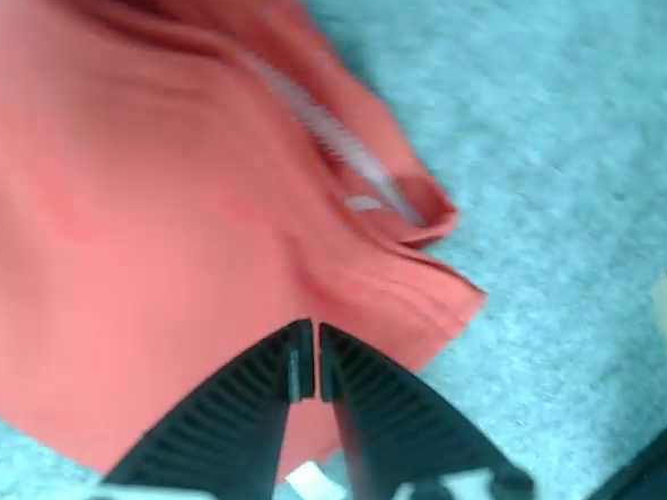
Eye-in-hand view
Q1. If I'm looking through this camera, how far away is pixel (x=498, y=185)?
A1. roughly 17 cm

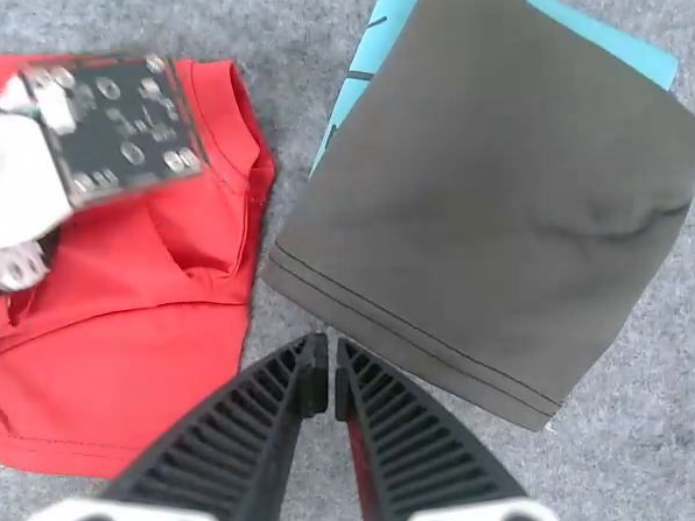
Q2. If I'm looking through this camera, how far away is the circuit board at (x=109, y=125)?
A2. roughly 15 cm

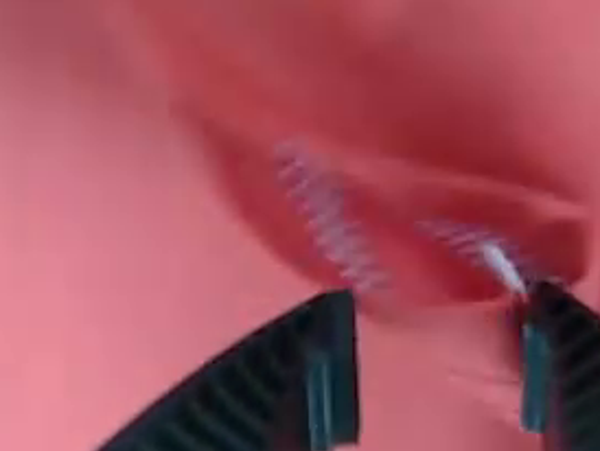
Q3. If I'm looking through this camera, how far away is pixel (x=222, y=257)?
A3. roughly 14 cm

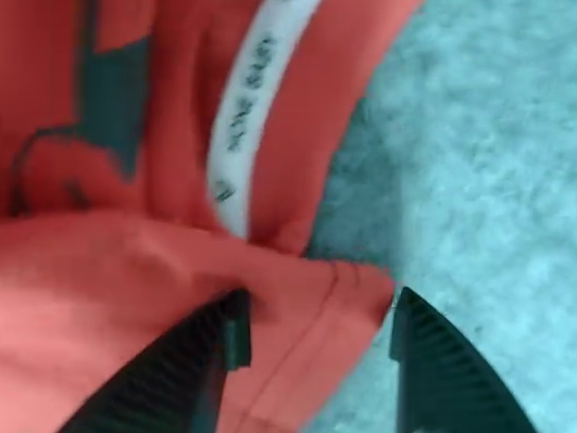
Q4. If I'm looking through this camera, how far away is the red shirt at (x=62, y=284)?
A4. roughly 10 cm

